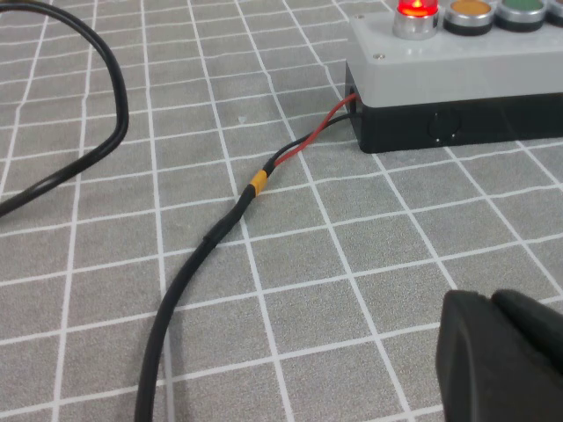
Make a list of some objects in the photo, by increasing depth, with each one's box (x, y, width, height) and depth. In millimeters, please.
black cable: [134, 113, 225, 309]; 229 mm
black cable: [0, 0, 129, 217]; 312 mm

